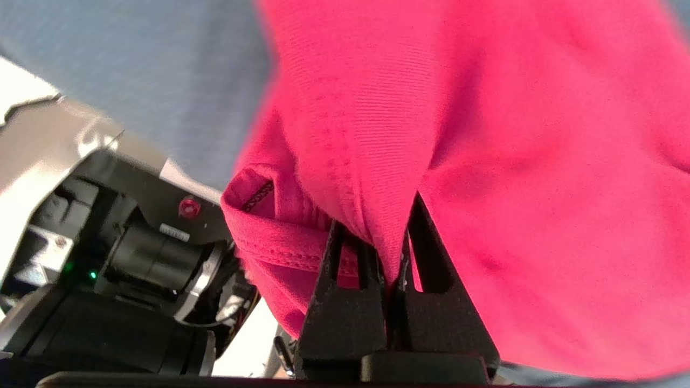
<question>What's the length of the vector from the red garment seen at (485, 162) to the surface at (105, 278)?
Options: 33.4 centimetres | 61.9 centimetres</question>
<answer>61.9 centimetres</answer>
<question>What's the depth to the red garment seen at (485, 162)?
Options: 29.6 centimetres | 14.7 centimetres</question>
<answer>14.7 centimetres</answer>
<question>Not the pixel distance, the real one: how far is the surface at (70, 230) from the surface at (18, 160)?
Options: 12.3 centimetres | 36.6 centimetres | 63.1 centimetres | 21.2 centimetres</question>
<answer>12.3 centimetres</answer>
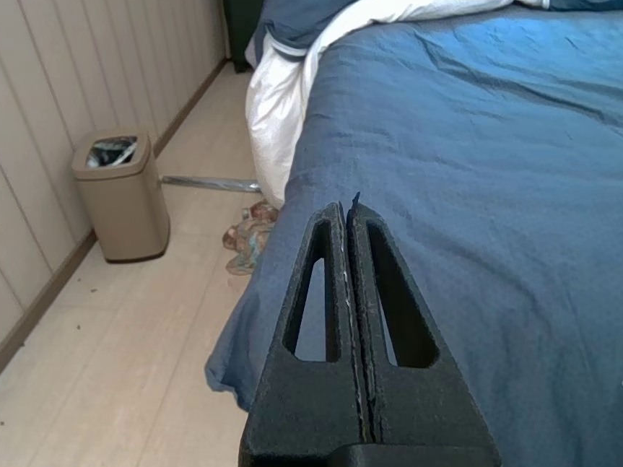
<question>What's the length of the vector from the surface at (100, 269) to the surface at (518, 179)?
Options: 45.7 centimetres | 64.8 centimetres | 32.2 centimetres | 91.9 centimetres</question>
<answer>91.9 centimetres</answer>
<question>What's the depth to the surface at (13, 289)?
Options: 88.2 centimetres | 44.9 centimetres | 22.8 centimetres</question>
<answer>88.2 centimetres</answer>
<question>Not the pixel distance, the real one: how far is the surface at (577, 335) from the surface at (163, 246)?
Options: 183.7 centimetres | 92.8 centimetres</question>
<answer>92.8 centimetres</answer>
